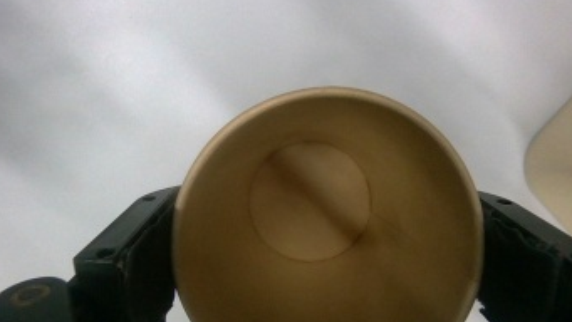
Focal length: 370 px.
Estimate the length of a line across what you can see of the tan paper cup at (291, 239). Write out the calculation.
Physical size ≈ 6.6 cm
Endpoints: (173, 239), (480, 239)
Size in pixels = 480 - 173 = 307 px
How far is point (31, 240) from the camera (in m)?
0.214
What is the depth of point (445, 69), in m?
0.197
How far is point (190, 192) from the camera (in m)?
0.077
